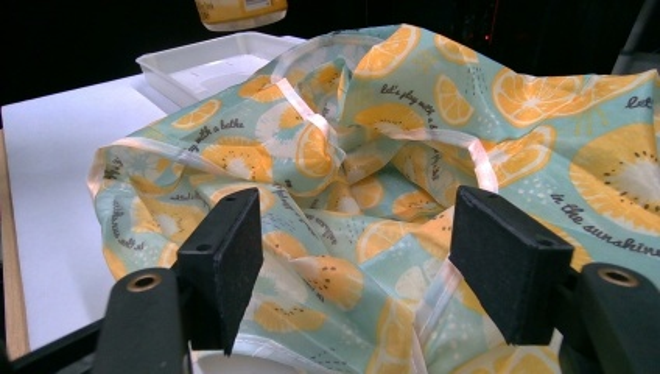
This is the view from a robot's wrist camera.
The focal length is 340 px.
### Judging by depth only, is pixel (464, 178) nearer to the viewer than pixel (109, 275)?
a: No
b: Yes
b: Yes

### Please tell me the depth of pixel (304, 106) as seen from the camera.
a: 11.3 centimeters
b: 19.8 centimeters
b: 19.8 centimeters

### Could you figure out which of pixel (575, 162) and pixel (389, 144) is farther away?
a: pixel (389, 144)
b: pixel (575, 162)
a: pixel (389, 144)

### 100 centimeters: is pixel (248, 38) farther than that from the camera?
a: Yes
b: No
b: No

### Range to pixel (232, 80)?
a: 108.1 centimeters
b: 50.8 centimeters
b: 50.8 centimeters

